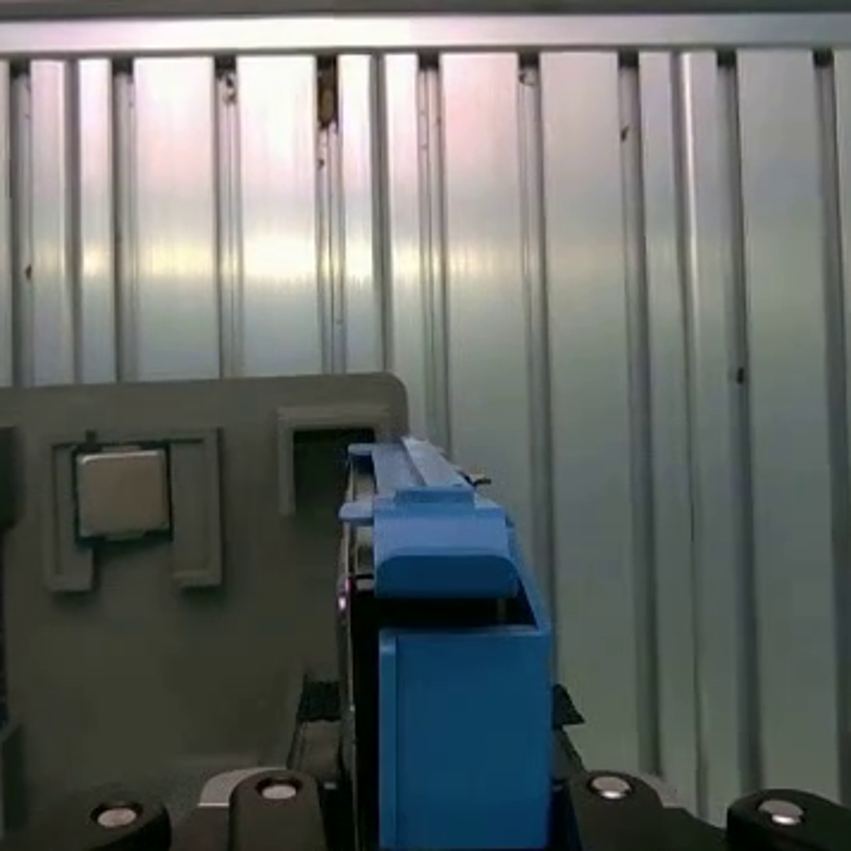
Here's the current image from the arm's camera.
To push the blue bracket at <463, 694> closer to the small square silver CPU chip at <120, 482>, which way in the camera image should the gripper shove it, left or right?
left
Subtracting the camera distance of the small square silver CPU chip at <120, 482> from that of the blue bracket at <463, 694>, is the result positive or negative?
negative
Of the small square silver CPU chip at <120, 482> and the blue bracket at <463, 694>, how many sit further left in the photo than the blue bracket at <463, 694>: one or none?
one
If the camera were focused on the small square silver CPU chip at <120, 482>, would switching to the blue bracket at <463, 694> mean focusing farther away?
no
